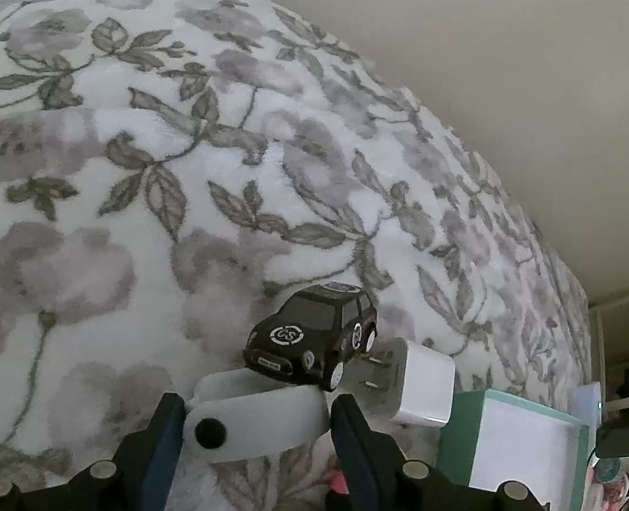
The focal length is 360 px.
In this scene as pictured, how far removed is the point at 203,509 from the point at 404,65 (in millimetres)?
436

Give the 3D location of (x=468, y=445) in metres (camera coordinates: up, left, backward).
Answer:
(-0.104, -0.095, -0.173)

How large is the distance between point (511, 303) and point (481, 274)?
0.048 meters

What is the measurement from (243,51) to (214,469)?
27.1cm

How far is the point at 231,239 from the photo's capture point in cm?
16.9

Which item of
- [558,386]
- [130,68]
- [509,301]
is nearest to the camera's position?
[130,68]

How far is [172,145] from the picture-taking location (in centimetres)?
16.9

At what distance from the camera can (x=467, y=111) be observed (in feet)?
1.271

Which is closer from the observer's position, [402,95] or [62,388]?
[62,388]

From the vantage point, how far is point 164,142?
0.548ft

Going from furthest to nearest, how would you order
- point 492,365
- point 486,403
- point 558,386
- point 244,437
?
point 558,386 > point 492,365 > point 486,403 > point 244,437

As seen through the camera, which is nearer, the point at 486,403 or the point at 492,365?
the point at 486,403

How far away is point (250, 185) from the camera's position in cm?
18.8

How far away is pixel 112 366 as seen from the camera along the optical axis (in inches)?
4.64

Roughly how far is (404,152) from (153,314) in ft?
0.773

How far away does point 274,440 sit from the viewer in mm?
98

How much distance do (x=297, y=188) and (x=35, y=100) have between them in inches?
6.34

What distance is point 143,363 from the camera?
125 mm

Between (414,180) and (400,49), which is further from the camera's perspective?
(400,49)

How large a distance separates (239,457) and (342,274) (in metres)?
0.122

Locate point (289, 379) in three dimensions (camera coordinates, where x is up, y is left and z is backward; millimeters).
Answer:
(-40, 7, -111)

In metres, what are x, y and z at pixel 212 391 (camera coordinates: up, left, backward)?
(-0.048, 0.035, -0.115)

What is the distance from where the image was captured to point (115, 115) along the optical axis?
154 millimetres
